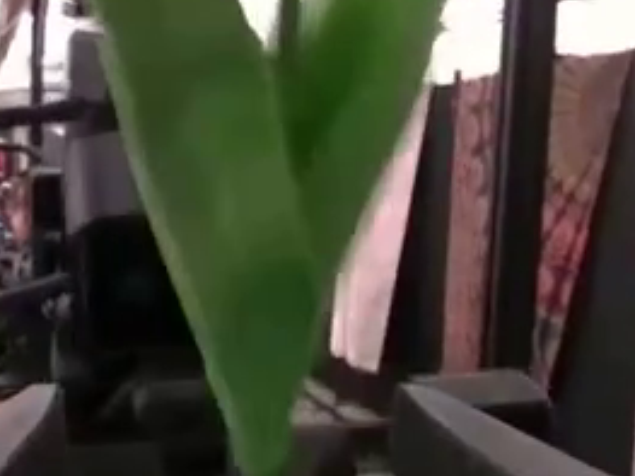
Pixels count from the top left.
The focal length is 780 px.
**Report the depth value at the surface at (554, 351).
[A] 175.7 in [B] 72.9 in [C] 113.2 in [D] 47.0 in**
[C]

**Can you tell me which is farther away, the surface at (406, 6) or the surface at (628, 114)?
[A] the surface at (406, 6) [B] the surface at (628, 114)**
[B]

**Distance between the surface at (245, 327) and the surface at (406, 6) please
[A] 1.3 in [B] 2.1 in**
[B]

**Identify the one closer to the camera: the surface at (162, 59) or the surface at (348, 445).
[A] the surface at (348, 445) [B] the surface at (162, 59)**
[B]

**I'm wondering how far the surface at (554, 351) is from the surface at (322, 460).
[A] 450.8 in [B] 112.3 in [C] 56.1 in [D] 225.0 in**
[B]

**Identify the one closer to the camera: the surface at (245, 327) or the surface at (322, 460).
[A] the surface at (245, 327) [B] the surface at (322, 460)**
[A]

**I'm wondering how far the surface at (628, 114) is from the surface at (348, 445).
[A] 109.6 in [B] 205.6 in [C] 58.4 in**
[A]

